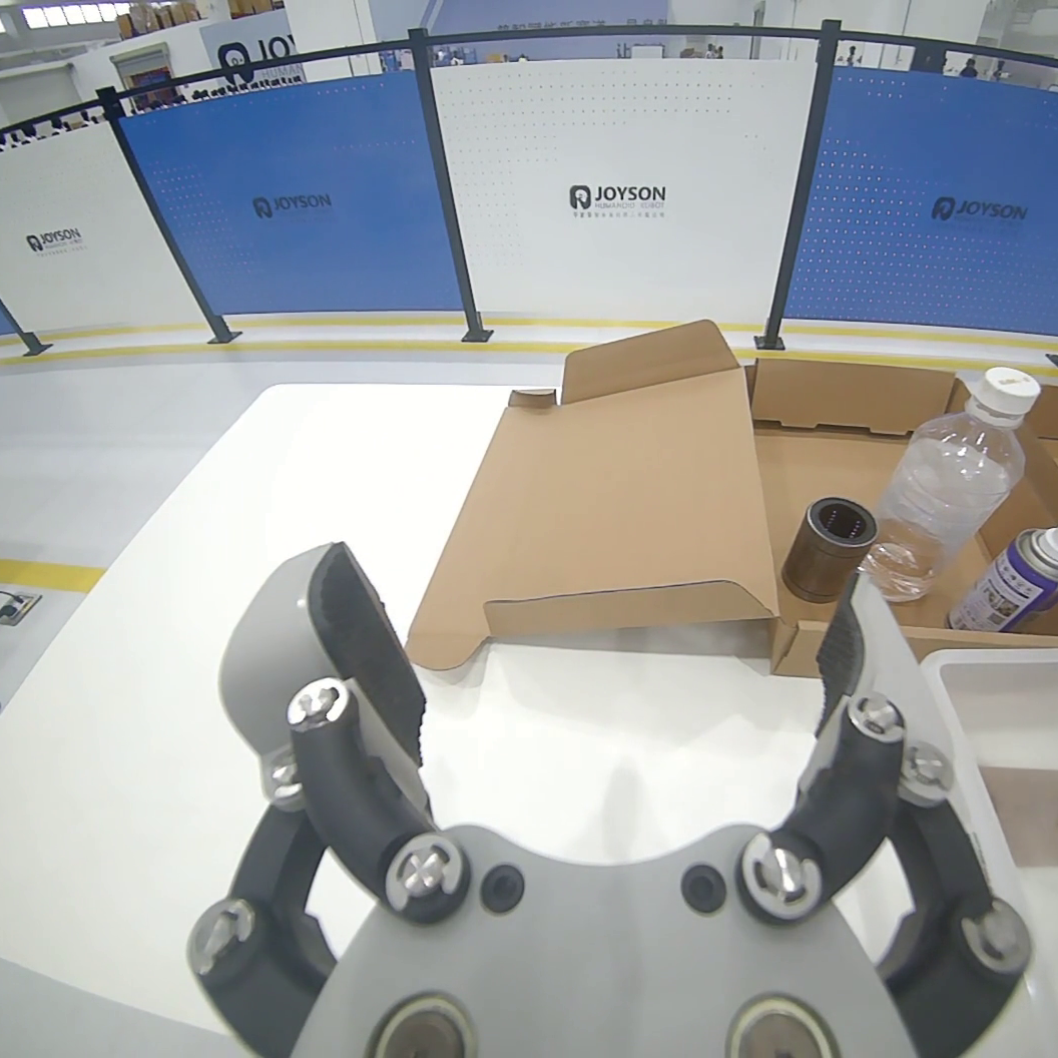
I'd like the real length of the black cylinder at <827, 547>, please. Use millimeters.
approx. 83 mm
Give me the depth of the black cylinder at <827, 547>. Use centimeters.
approx. 33.4 cm
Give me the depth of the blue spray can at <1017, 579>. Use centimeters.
approx. 29.3 cm
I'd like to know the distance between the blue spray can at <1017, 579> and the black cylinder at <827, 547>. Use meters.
approx. 0.116 m
